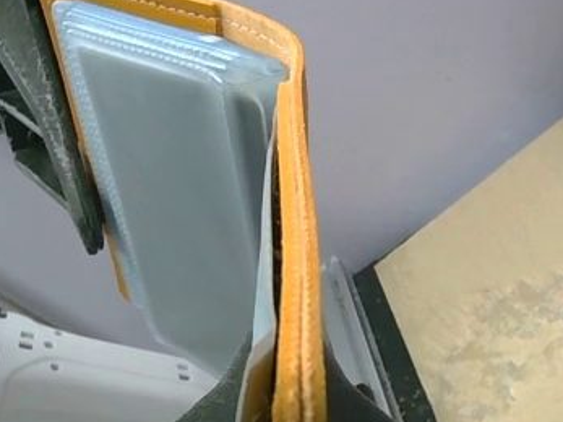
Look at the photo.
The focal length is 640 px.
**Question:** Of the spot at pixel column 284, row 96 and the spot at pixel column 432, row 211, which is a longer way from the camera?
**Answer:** spot at pixel column 432, row 211

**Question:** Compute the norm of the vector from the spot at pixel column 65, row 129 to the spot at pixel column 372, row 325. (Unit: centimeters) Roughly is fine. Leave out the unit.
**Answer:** 53

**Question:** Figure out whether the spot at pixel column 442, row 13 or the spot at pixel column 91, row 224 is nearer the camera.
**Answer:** spot at pixel column 91, row 224

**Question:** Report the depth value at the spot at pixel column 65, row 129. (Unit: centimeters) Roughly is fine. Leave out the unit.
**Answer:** 18

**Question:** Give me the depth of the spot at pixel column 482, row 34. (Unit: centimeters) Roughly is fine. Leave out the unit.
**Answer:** 64

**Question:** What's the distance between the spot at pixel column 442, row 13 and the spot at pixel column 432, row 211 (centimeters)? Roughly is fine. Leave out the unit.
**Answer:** 22

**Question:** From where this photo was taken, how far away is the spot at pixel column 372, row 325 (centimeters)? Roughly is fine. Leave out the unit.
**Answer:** 66

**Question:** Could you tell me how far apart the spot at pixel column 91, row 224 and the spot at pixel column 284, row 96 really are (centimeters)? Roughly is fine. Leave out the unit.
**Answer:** 9

